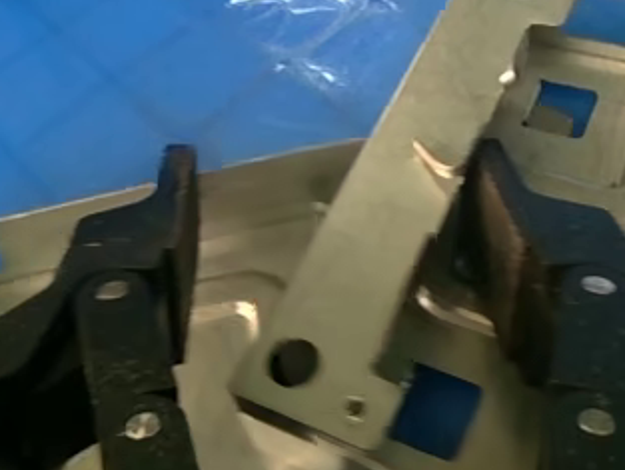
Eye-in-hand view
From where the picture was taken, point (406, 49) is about 21.3 centimetres away.
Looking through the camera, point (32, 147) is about 21.5 centimetres away.
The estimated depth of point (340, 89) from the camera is 20.9 centimetres.
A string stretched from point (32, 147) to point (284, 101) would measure 6.5 centimetres.
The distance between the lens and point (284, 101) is 21.0 centimetres.
